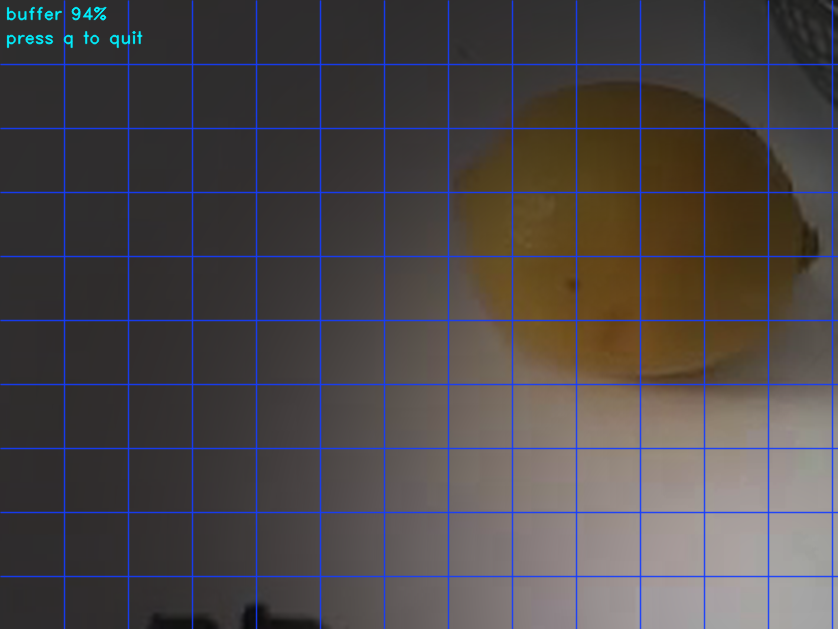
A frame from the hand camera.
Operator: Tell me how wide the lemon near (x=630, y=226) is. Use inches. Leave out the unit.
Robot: 2.5
